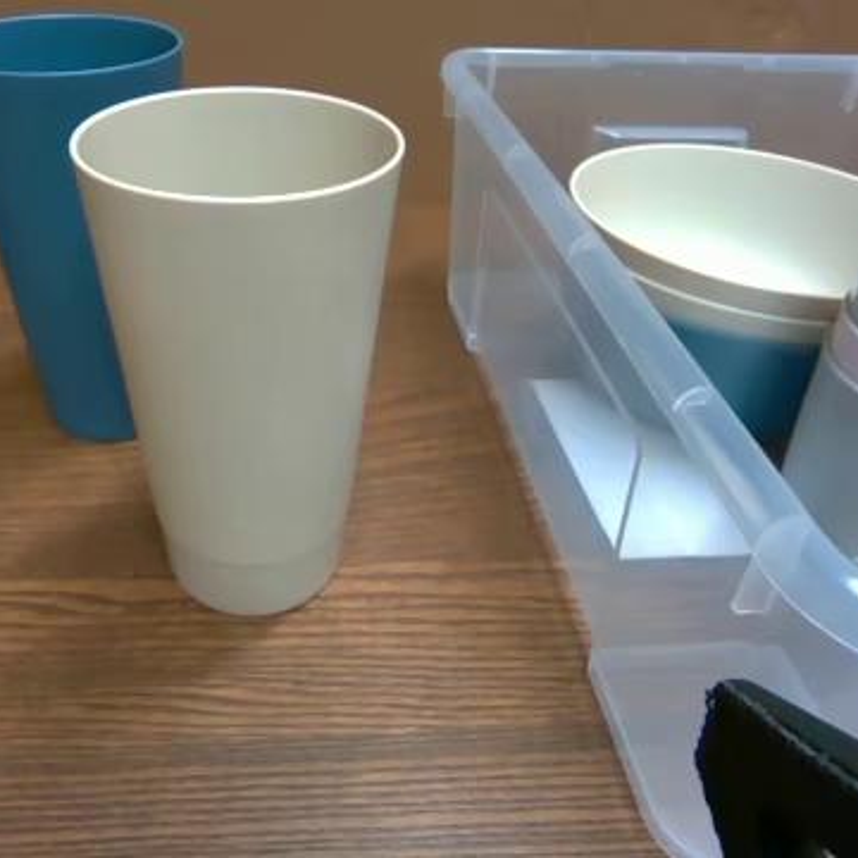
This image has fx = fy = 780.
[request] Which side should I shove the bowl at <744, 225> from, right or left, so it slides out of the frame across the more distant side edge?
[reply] Right.
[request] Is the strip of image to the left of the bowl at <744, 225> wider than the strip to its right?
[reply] Yes.
